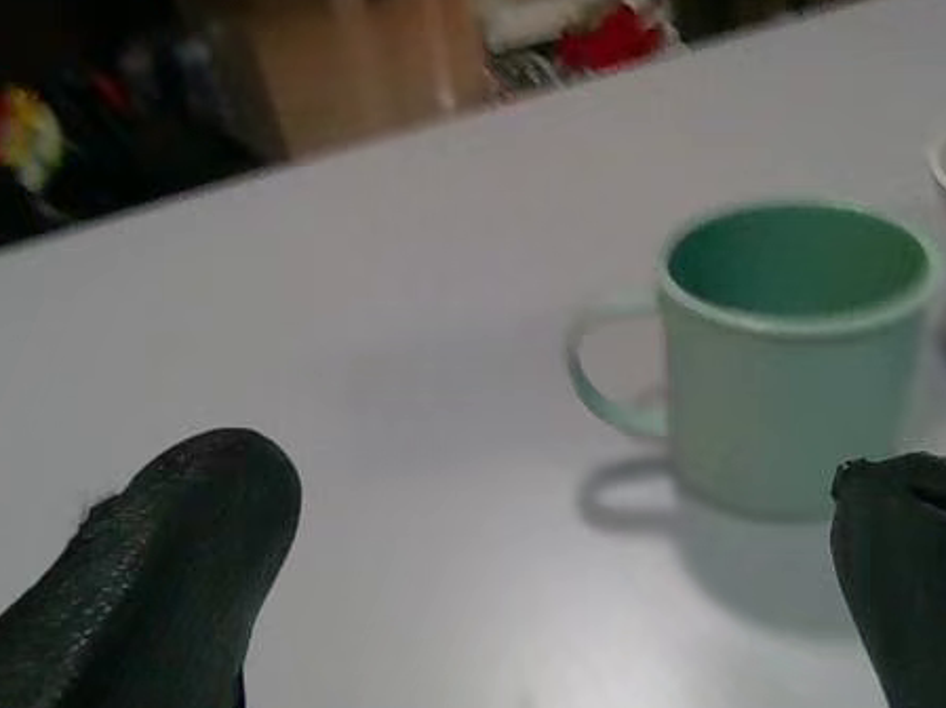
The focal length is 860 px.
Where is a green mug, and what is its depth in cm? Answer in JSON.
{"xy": [757, 401], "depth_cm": 25.4}
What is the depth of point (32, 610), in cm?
6.6
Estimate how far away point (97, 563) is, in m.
0.07
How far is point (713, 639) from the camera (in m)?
0.26
